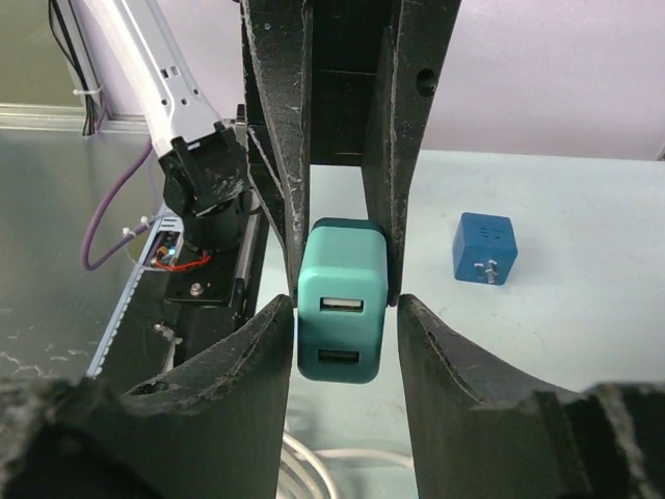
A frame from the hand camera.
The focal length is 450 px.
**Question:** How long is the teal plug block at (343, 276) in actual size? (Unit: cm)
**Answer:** 5.3

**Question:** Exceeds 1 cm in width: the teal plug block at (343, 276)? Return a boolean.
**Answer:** True

